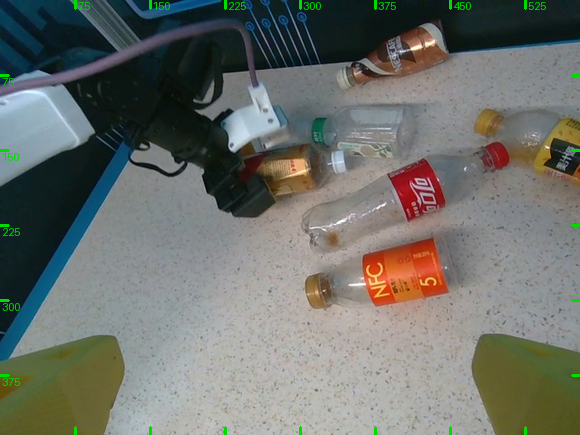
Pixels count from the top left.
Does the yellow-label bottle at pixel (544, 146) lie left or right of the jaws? right
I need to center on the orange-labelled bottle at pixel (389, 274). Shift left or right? right
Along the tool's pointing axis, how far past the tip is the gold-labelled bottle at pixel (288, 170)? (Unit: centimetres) 38.9
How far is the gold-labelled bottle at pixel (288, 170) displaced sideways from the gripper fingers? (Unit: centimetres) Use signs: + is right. -0.7
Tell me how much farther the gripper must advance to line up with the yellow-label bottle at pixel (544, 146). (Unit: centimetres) 28.7
